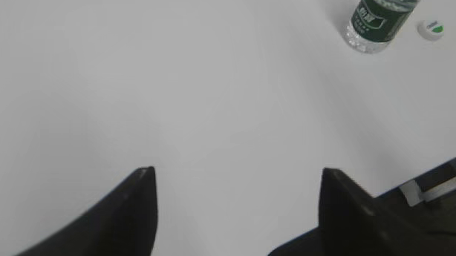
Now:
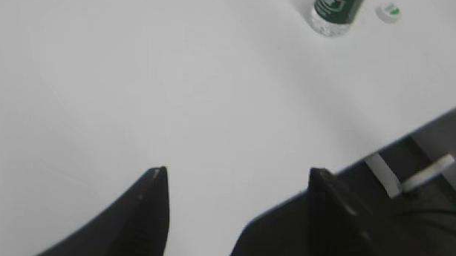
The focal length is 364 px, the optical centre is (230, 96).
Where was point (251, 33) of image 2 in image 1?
[283, 46]
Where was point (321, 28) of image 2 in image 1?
[357, 44]
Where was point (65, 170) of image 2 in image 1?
[88, 185]
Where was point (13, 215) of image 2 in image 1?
[35, 230]
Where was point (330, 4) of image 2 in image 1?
[369, 21]
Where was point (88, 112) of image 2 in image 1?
[113, 125]
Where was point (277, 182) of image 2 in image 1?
[303, 213]
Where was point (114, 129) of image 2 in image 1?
[137, 144]
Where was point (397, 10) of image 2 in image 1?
[441, 28]
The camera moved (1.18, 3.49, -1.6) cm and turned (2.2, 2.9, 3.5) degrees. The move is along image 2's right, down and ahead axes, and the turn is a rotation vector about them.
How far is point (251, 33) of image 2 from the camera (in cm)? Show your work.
In image 1: (283, 46)
Lens distortion: small
With the camera's turn undone = (283, 46) rotated by (-2.2, -2.9, -3.5) degrees = (261, 58)
Disparity in y = 58 - 33 = 25 px
Pixels from centre = 58 - 96 = -38 px
Depth = (focal length * move down - pixels from centre * move ahead) / disparity = (364 * 3.49 - (-38) * (-1.6)) / 25 = (1270.36 - 60.8) / 25 = 1209.56 / 25 = 48.4 cm
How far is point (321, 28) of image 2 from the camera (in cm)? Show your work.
In image 1: (357, 44)
Lens distortion: small
With the camera's turn undone = (357, 44) rotated by (-2.2, -2.9, -3.5) degrees = (333, 52)
Disparity in y = 52 - 28 = 24 px
Pixels from centre = 52 - 96 = -44 px
Depth = (focal length * move down - pixels from centre * move ahead) / disparity = (364 * 3.49 - (-44) * (-1.6)) / 24 = (1270.36 - 70.4) / 24 = 1199.96 / 24 = 50.0 cm
